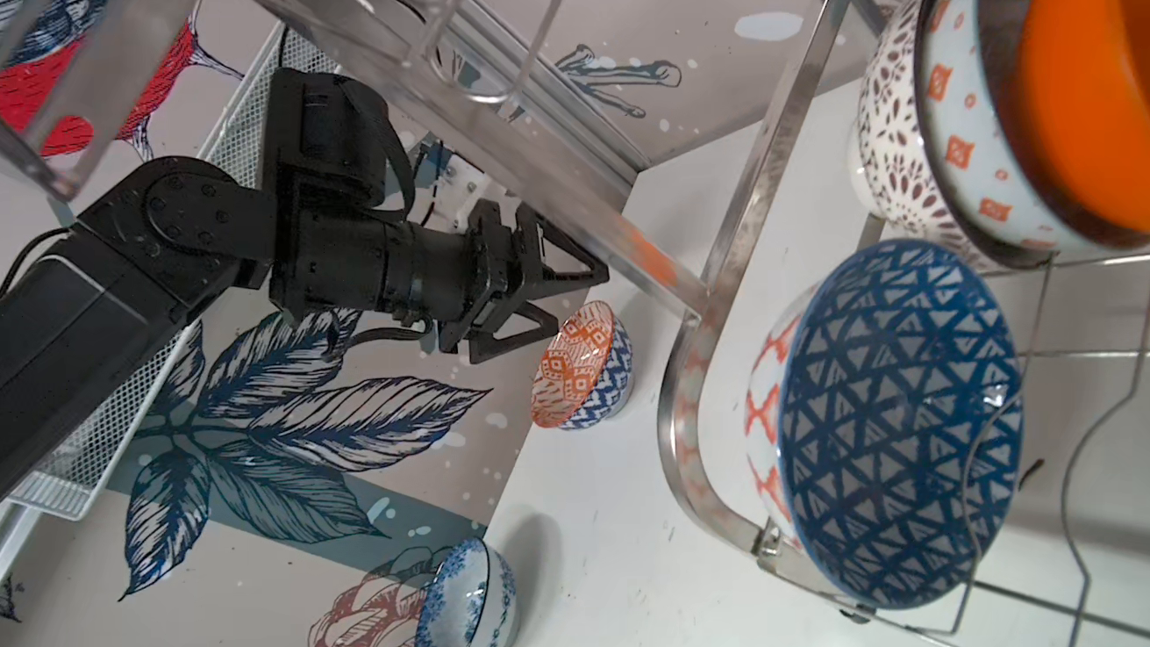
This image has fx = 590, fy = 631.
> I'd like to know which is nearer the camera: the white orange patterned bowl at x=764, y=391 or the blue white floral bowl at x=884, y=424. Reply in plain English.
That's the white orange patterned bowl.
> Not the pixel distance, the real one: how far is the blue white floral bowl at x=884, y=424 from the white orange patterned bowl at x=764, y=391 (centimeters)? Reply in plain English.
Approximately 9.2 centimetres.
